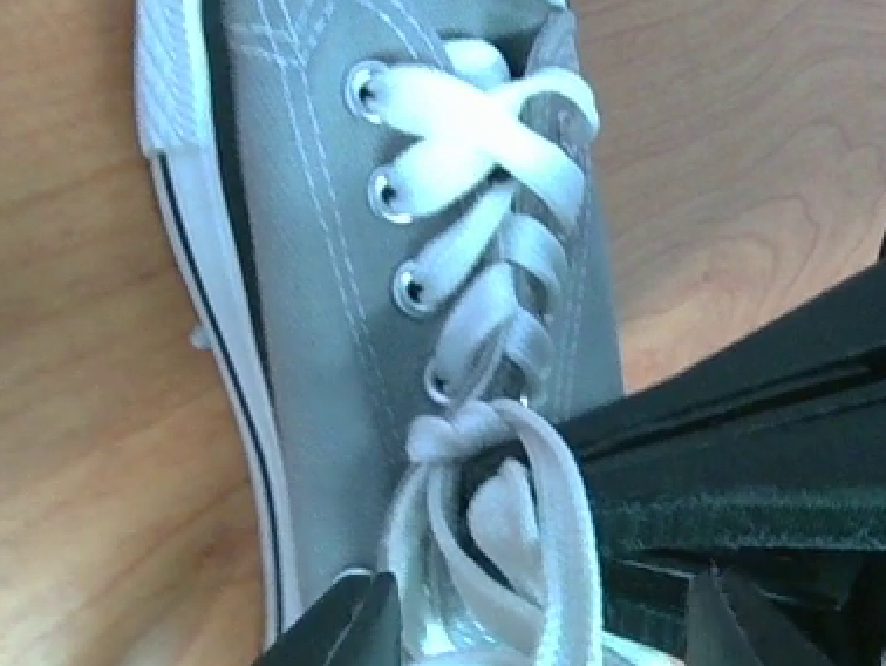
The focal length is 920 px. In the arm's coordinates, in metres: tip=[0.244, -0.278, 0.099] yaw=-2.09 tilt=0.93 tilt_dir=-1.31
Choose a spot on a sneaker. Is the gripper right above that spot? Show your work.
Sneaker: at (369, 120)
Where the gripper would land: (193, 557)
Offset right in the picture: about 0.004 m
Offset up in the picture: about 0.068 m
Picture right, in the arm's axes = (cos(yaw), sin(yaw)) = (cos(-2.09), sin(-2.09)) = (-0.496, -0.868)
Picture up, in the arm's axes = (-sin(yaw), cos(yaw)) = (0.868, -0.496)
Move = offset right * picture right + offset up * picture up = 0.004 * (-0.496, -0.868) + 0.068 * (0.868, -0.496) = (0.057, -0.037) m
Target = tip + move = (0.244, -0.278) + (0.057, -0.037) = (0.301, -0.315) m
Length of the move = sqrt(0.057^2 + (-0.037)^2) = 0.068 m
Lined up (within 0.02 m)? 0.068 >= 0.02, so no
